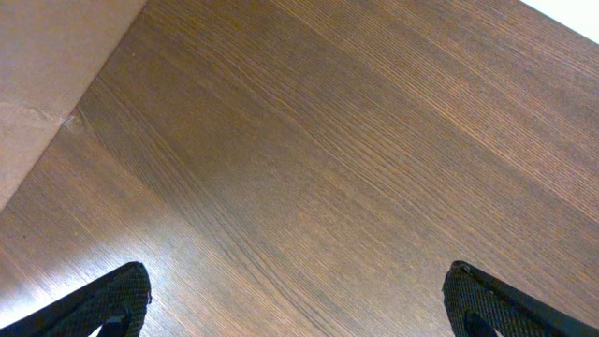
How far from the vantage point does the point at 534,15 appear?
32.2 centimetres

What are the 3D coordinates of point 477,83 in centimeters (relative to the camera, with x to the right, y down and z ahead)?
(19.2, -9.3, 32.7)

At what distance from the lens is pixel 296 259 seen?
1.144ft

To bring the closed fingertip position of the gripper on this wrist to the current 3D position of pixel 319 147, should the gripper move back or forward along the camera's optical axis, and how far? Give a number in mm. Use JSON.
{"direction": "forward", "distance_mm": 257}

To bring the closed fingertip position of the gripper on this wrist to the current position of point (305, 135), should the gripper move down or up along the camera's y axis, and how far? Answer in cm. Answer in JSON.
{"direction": "up", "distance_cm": 7.4}

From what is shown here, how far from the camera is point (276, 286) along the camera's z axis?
13.81 inches

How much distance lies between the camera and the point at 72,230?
403 millimetres

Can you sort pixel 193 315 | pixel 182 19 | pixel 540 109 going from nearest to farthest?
1. pixel 540 109
2. pixel 193 315
3. pixel 182 19

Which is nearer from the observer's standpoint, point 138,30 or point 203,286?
point 203,286

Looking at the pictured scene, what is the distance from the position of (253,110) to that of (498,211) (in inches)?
11.56

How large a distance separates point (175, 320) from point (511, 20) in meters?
0.518

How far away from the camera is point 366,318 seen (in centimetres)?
33.2

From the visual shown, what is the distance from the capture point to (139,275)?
9.1cm

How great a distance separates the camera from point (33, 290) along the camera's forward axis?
408 millimetres

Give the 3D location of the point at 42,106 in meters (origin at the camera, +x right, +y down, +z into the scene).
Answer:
(-0.327, -0.080, 0.381)

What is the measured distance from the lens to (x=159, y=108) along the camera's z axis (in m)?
0.392

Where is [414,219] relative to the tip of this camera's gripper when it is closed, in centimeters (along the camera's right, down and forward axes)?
(12.4, 2.1, 23.4)

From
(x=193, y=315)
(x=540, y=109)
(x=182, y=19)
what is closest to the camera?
(x=540, y=109)

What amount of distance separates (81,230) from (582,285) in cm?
58.1

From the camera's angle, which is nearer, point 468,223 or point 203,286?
point 468,223

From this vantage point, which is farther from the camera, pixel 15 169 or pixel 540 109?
pixel 15 169

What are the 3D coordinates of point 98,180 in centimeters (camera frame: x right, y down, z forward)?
(-26.9, 1.4, 40.1)

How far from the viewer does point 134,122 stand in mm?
397

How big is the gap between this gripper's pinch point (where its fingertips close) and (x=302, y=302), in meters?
0.276

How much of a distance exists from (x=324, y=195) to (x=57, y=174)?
0.367m

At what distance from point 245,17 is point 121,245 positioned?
0.332 m

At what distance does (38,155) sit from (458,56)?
1.819ft
